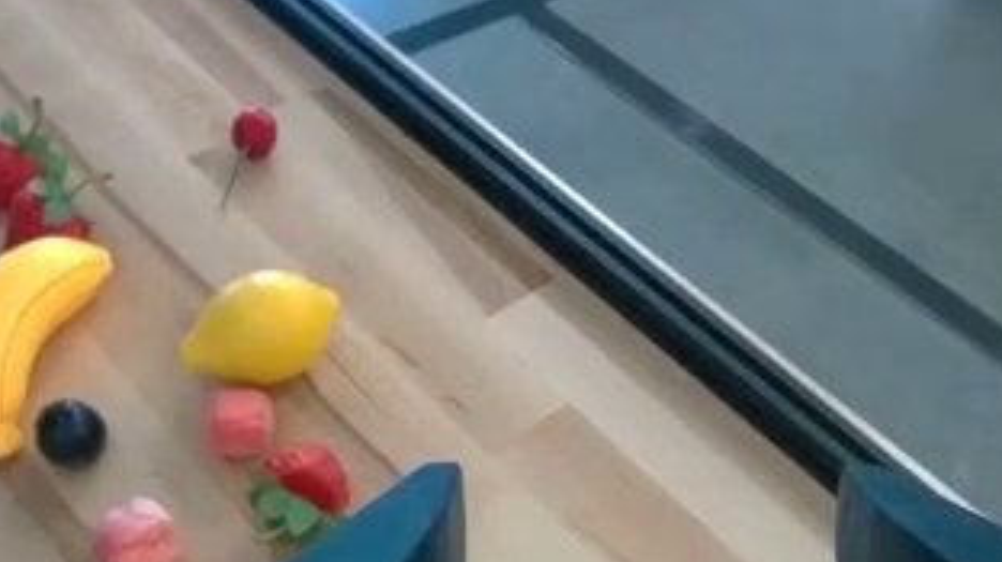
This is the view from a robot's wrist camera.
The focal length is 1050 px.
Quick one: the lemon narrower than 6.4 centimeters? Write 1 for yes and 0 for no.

1

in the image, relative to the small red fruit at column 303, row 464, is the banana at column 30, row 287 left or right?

Left.

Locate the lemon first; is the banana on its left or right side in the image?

Left.

